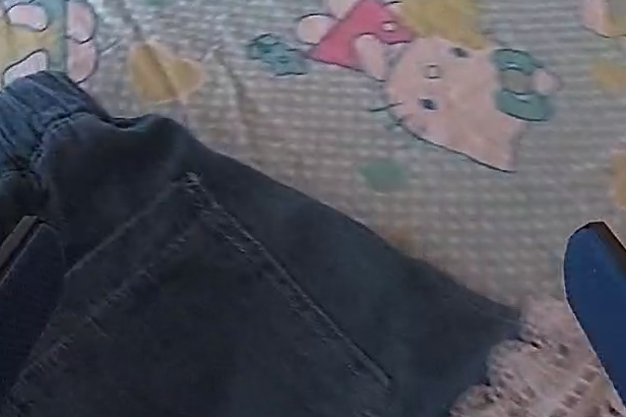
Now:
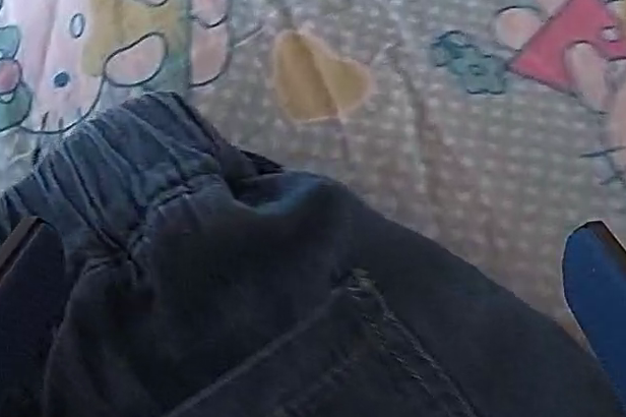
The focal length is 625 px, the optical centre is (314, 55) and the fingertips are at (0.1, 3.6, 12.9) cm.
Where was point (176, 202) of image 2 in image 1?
[63, 126]
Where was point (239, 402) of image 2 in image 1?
[112, 263]
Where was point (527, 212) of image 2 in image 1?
[328, 152]
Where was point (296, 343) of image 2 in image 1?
[148, 218]
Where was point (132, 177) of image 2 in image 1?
[32, 116]
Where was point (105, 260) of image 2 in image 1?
[14, 173]
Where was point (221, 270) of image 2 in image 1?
[95, 174]
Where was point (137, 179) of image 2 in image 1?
[36, 117]
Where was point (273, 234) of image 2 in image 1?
[131, 147]
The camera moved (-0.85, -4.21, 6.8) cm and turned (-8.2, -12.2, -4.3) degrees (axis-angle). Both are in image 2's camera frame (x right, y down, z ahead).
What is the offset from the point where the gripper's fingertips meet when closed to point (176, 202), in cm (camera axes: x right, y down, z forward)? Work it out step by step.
Same point in image 1: (63, 126)
Lens distortion: large, but it has little effect on this depth
With the camera's turn undone = (63, 126) rotated by (8.2, 12.2, 4.3) degrees = (207, 21)
Shift in y = 21 - 202 = -181 px
Pixels from centre = 21 - 55 = -34 px
Depth = (focal length * move down - pixels from centre * move ahead) / shift = (625 * (-4.21) - (-34) * 6.8) / (-181) = (-2631.25 - (-231.2)) / (-181) = -2400.05 / (-181) = 13.3 cm
Right of the camera: about -3.1 cm
Down from the camera: about 3.3 cm
Offset = (right, down, depth) - fingertips = (-3.1, 3.3, 13.3) - (0.1, 3.6, 12.9) = (-3.2, -0.3, 0.4) cm
Would closing now pinch that exact spot? maybe
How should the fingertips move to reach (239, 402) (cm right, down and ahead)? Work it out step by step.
Same point in image 1: (112, 263)
Lens distortion: too large to triangulate
Depth by eye: about 12.1 cm
Right of the camera: about -1.6 cm
Down from the camera: about 7.6 cm
Offset = (right, down, depth) - fingertips = (-1.6, 7.6, 12.1) - (0.1, 3.6, 12.9) = (-1.7, 4.0, -0.8) cm
Would closing now pinch that exact spot? no
